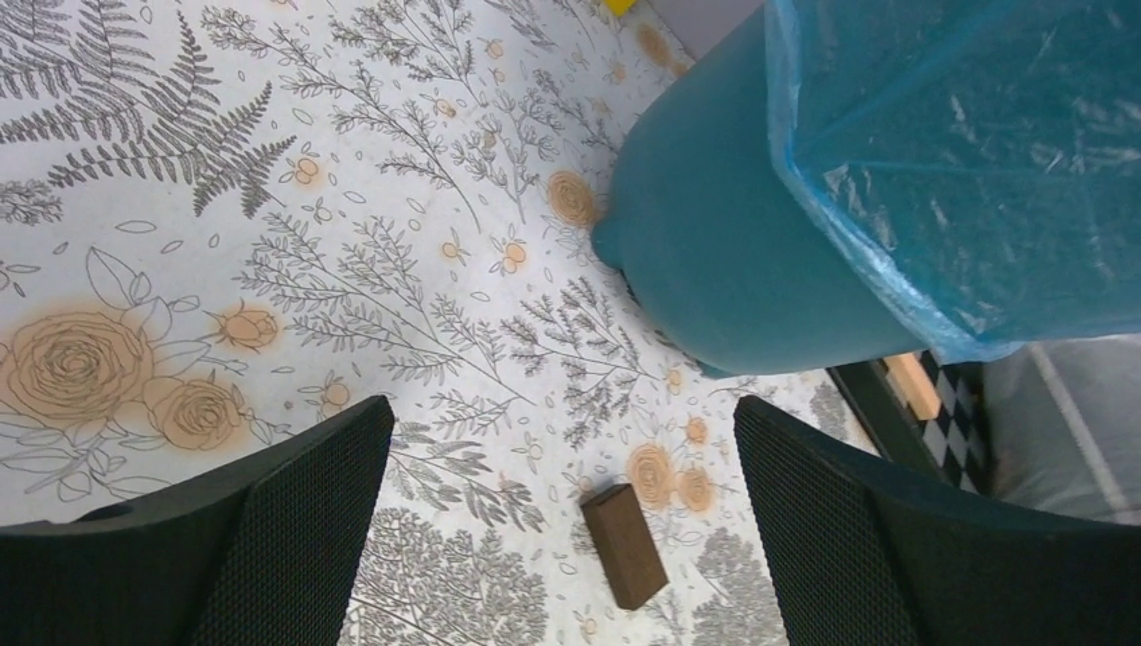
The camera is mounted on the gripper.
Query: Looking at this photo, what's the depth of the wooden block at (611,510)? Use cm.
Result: about 31.2 centimeters
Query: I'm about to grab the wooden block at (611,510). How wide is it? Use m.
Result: about 0.030 meters
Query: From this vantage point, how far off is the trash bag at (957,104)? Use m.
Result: about 0.193 meters
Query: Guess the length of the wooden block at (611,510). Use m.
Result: about 0.063 meters
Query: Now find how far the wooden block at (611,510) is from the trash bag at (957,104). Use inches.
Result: about 9.3 inches
